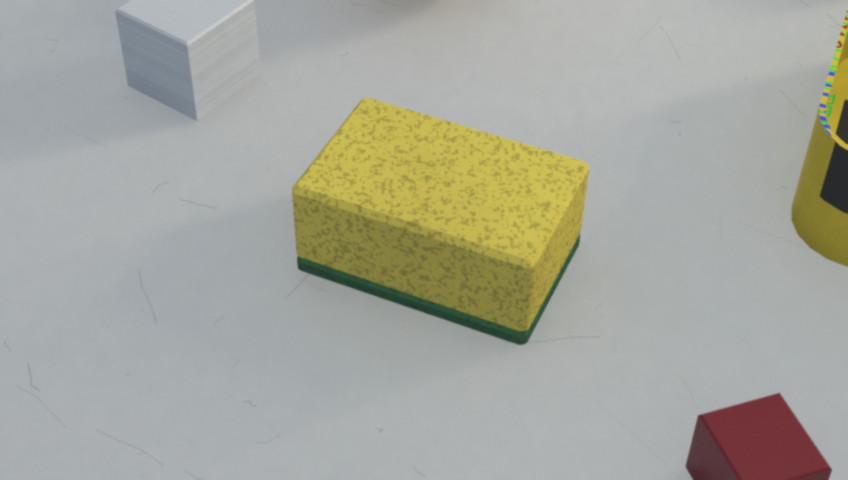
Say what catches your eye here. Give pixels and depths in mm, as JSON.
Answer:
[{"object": "block", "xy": [189, 50], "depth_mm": 521}]

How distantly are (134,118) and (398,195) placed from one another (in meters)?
0.146

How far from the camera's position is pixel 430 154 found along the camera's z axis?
47.1cm

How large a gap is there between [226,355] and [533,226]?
0.368ft

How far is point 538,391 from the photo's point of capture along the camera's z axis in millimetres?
447

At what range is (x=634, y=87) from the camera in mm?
566

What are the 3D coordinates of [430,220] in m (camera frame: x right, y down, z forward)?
(0.002, -0.006, 0.447)

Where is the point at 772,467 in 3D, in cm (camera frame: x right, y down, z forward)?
(10.1, 6.6, 39.3)

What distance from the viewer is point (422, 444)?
1.414ft

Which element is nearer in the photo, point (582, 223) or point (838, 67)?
point (582, 223)

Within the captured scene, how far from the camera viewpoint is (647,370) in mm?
455

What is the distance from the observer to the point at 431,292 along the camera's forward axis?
46.2cm

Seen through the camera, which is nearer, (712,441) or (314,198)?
(712,441)

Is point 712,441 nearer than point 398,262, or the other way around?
point 712,441

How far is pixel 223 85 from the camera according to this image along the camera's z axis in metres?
0.549

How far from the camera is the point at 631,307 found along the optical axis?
18.72 inches

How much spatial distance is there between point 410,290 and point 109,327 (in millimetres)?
104

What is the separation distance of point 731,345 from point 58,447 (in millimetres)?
226
